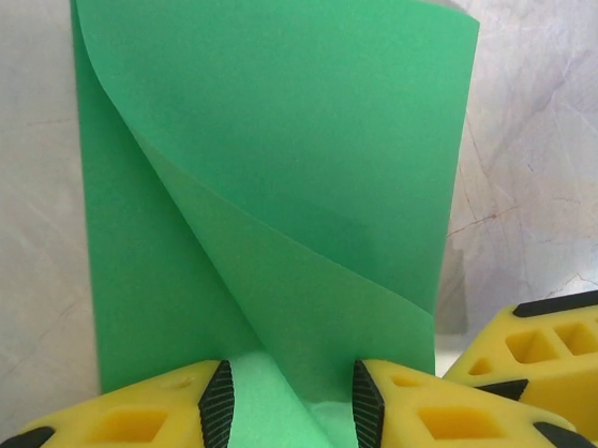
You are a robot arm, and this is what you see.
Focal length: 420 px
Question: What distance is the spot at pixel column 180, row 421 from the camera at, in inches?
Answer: around 2.5 inches

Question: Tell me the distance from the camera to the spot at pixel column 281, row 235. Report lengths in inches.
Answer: around 3.6 inches

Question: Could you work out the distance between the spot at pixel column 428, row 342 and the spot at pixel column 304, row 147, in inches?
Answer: around 3.1 inches

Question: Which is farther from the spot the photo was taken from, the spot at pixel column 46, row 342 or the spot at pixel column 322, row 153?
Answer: the spot at pixel column 322, row 153

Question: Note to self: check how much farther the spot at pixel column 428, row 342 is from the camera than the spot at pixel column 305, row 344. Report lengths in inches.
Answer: around 1.2 inches

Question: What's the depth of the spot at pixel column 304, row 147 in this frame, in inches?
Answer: around 3.5 inches

